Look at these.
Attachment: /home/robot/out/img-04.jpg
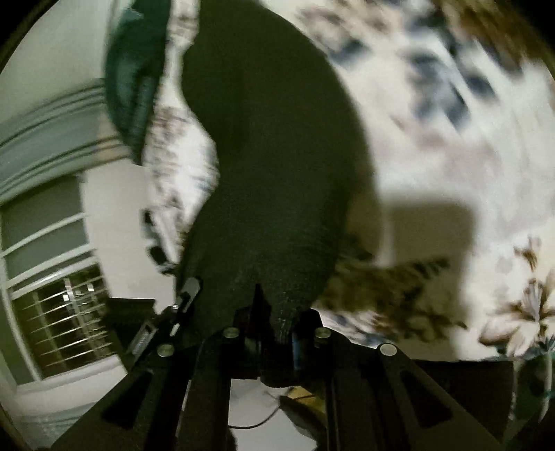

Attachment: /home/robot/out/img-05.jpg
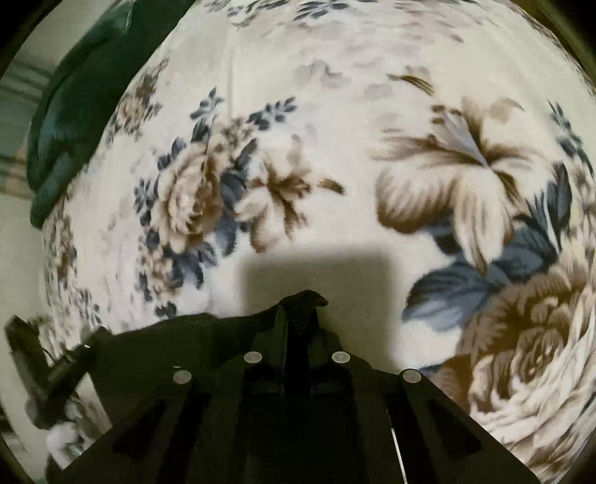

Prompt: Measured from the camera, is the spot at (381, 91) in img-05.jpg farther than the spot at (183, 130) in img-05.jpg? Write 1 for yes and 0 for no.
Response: 0

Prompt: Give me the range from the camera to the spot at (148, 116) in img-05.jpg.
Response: Approximately 22cm

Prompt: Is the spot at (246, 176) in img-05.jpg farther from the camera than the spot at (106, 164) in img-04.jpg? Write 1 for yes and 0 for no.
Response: 0

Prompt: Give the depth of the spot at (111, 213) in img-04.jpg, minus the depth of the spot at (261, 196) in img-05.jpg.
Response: 98cm

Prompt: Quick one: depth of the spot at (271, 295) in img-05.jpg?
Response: Approximately 14cm

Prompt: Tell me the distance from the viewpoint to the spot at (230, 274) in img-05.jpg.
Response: Approximately 15cm

